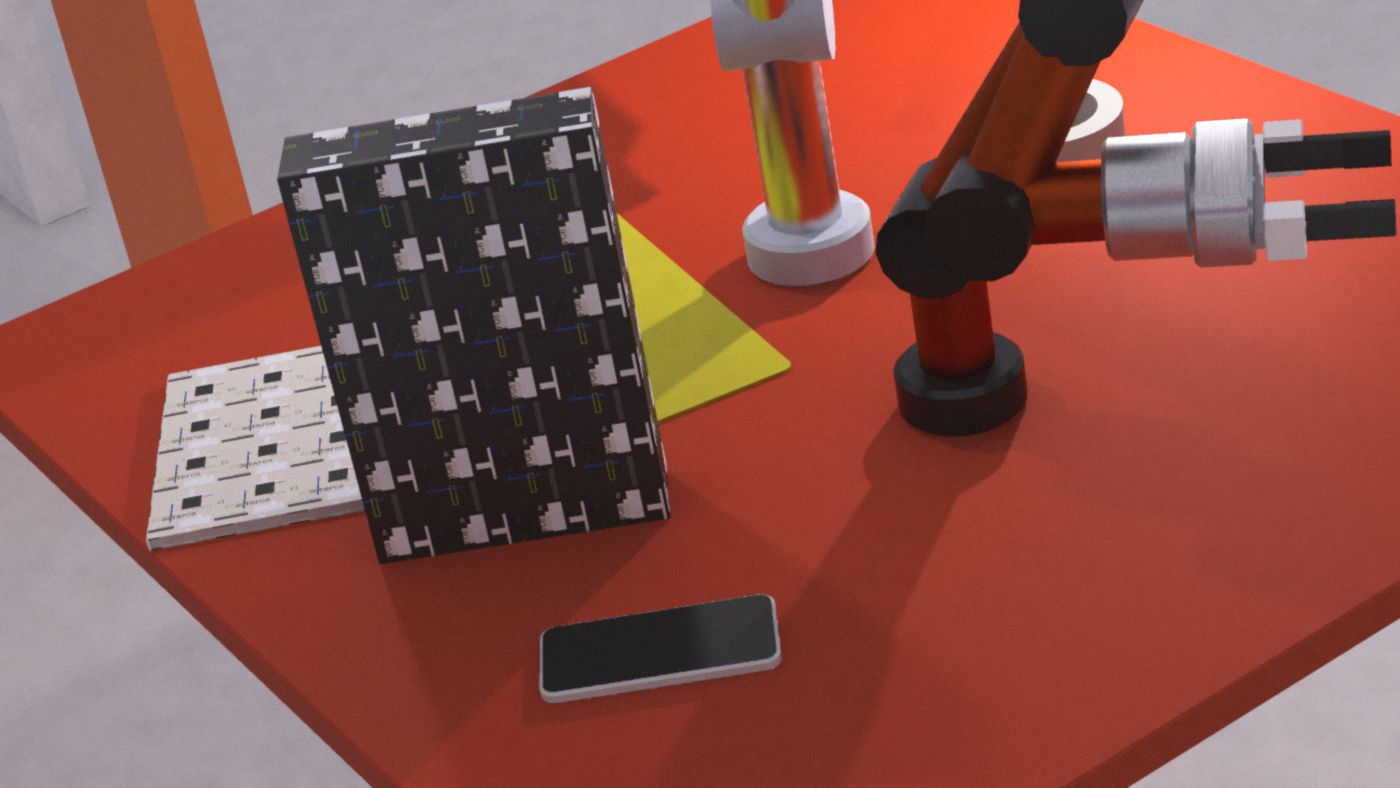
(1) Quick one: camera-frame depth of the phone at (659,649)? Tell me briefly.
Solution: Maybe 168 cm.
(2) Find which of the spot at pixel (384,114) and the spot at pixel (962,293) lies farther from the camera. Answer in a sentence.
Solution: The spot at pixel (384,114) is farther.
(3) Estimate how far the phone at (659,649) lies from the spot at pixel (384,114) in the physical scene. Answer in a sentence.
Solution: They're about 295 cm apart.
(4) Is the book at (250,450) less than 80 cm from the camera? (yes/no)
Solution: No
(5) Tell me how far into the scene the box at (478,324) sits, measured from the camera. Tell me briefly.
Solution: Maybe 173 cm.
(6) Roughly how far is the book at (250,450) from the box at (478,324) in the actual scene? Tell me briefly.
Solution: 29 cm
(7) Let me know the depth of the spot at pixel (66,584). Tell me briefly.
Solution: 349 cm from the camera.
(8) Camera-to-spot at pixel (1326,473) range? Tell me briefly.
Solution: 174 cm, roughly.
